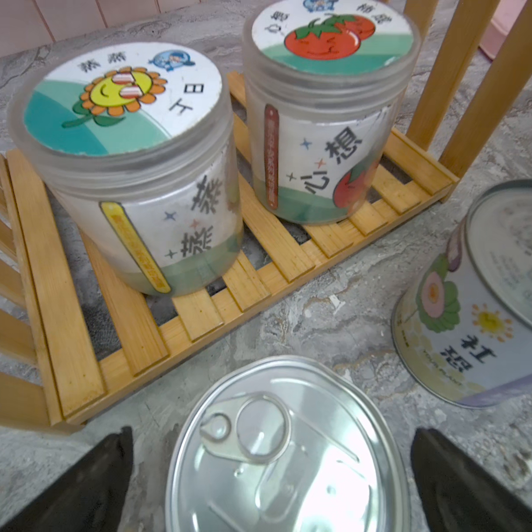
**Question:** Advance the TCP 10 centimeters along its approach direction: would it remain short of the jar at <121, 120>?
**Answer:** No

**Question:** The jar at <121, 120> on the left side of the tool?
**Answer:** Yes

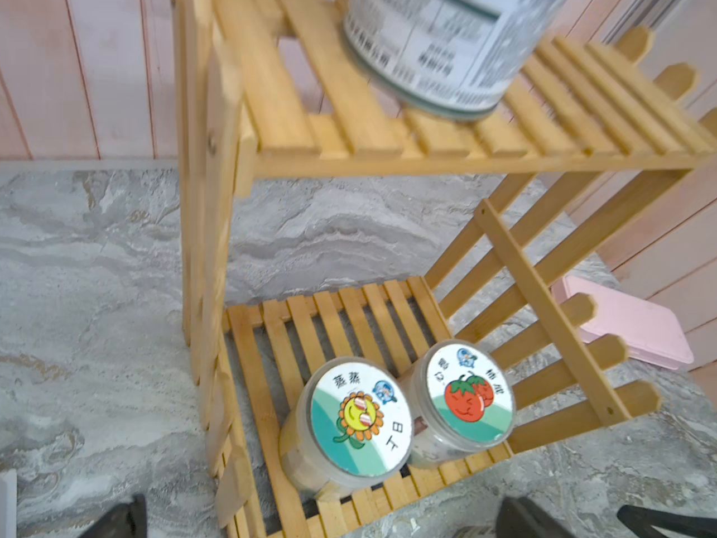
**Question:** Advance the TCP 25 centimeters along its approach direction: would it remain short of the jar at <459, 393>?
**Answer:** No

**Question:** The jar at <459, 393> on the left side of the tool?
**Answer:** No

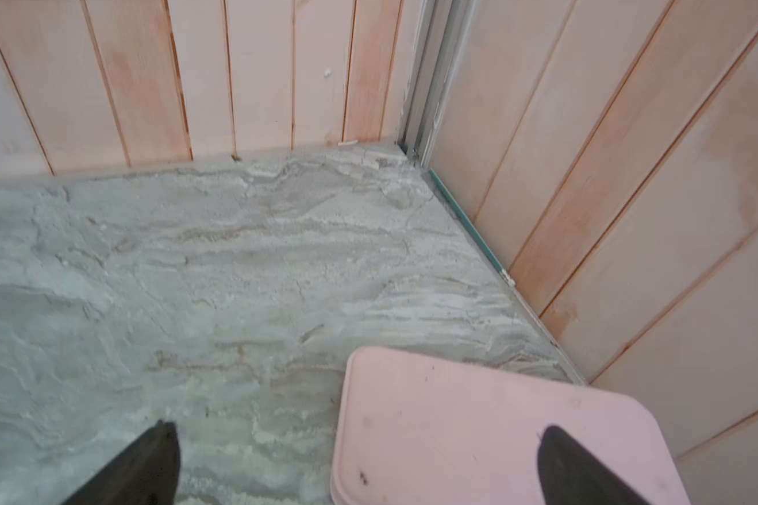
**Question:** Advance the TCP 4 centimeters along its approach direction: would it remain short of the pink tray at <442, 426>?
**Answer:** Yes

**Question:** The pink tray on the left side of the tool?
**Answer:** No

